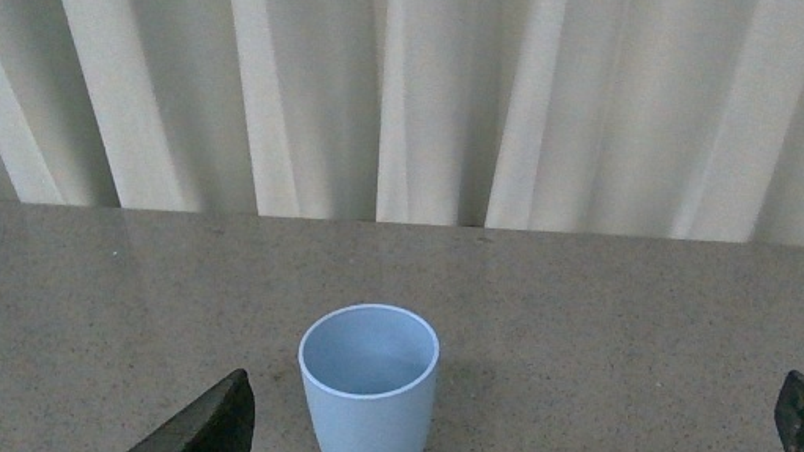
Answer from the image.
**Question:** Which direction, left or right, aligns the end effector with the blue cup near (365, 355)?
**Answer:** Left.

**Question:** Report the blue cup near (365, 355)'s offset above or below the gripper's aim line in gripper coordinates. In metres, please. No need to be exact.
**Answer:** Down: 0.18m.

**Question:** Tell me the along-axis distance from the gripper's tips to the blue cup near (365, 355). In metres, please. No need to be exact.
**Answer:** 0.24m.

